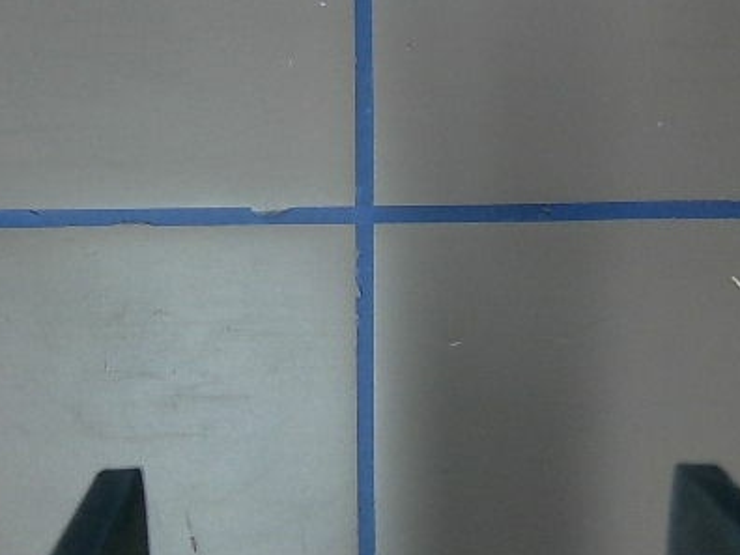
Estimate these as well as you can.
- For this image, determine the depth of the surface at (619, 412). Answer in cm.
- Around 49.5 cm
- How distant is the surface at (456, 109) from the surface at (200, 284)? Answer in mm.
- Around 174 mm
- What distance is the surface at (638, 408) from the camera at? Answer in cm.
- Around 49.4 cm
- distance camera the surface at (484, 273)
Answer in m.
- Around 0.489 m
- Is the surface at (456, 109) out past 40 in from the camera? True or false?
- False
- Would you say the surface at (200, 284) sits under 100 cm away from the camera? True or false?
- True
